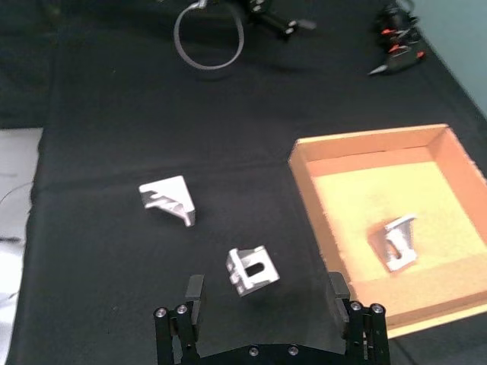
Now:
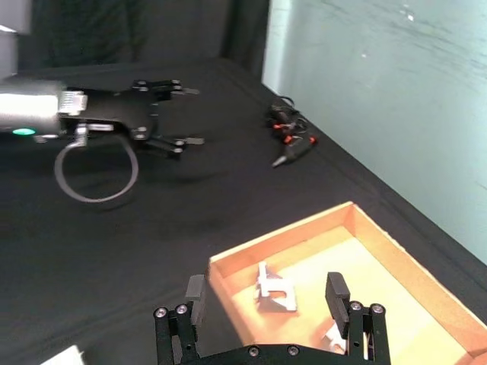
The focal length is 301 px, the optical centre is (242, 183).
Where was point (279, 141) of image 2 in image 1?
[383, 49]
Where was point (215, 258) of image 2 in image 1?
[302, 141]
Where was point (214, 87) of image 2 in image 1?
out of view
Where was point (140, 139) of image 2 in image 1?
[256, 11]
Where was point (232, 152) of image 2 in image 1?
[331, 51]
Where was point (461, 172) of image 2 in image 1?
out of view
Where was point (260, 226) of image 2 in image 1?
[344, 128]
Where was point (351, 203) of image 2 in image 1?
[445, 126]
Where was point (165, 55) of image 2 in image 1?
out of view
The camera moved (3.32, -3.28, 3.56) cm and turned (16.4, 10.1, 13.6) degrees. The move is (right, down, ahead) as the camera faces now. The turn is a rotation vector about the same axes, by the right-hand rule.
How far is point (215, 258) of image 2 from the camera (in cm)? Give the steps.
Match in image 1: (302, 141)
Lens distortion: small
Corrected for the turn = (302, 141) rotated by (-16.4, -10.1, -13.6) degrees = (247, 221)
Parallax in y = 221 - 258 = -37 px
Pixels from centre = 221 - 183 = 38 px
Depth = (focal length * move down - pixels from centre * move ahead) / parallax = (301 * (-3.28) - 38 * 3.56) / (-37) = (-987.28 - 135.28) / (-37) = -1122.56 / (-37) = 30.3 cm
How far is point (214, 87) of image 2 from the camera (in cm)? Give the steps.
Match in image 1: out of view, so can't triangulate
Estimated depth: about 65.7 cm
